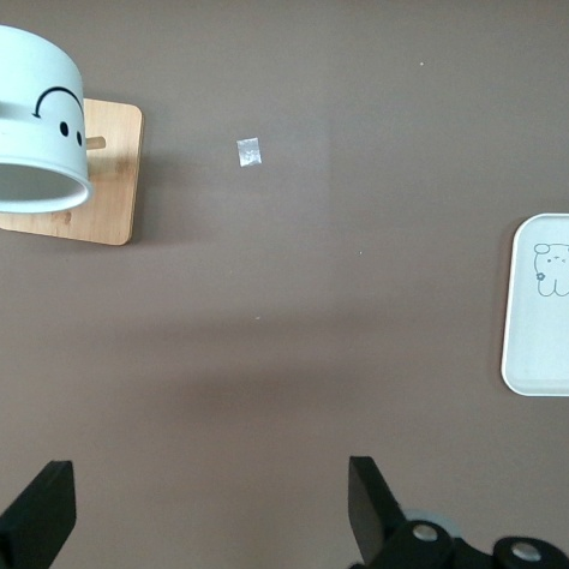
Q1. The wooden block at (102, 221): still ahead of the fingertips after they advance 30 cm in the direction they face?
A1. Yes.

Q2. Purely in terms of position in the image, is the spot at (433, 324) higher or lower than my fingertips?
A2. Higher.

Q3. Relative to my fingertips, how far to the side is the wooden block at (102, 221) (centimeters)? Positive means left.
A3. 15.4

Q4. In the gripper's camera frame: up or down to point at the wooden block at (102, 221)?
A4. up

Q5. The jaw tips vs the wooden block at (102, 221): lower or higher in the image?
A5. Lower.

